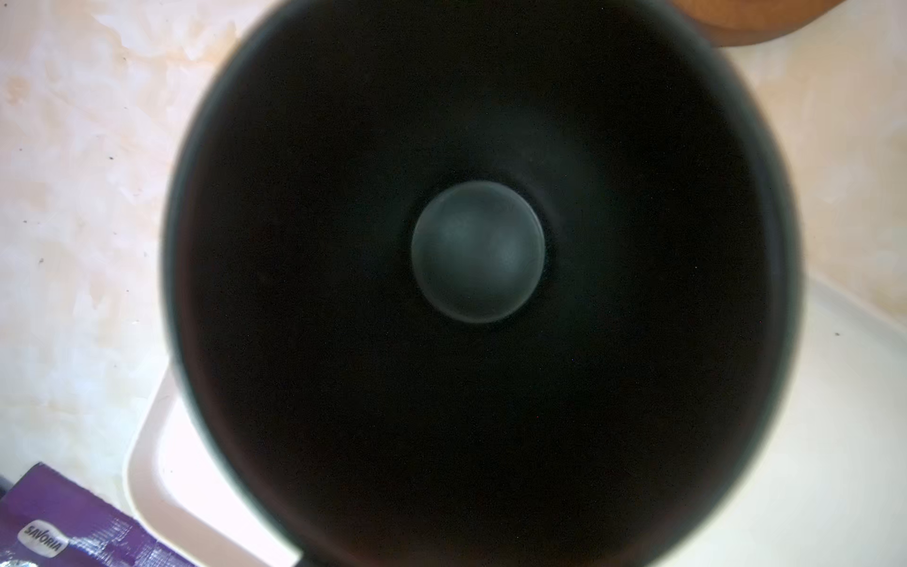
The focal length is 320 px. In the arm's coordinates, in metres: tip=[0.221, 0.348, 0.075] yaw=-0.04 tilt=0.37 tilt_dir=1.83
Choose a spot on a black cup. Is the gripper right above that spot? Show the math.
Black cup: pixel (411, 463)
Where the gripper would land: (468, 367)
Error right in the image ≈ -0.006 m
Error up in the image ≈ 0.012 m (as if seen from straight overhead; perspective puts the point's pixel below the landing spot)
Image right, in the arm's axes = (cos(yaw), sin(yaw)) = (cos(-0.04), sin(-0.04)) = (0.999, -0.040)
Image up, in the arm's axes = (-sin(yaw), cos(yaw)) = (0.040, 0.999)
Move = error right * image right + error up * image up = -0.006 * (0.999, -0.040) + 0.012 * (0.040, 0.999) = (-0.006, 0.012) m
New position = tip + move = (0.221, 0.348) + (-0.006, 0.012) = (0.215, 0.360) m
Length of the move = sqrt((-0.006)^2 + 0.012^2) = 0.013 m
Lined up (within 0.02 m)? 0.013 < 0.02, so yes
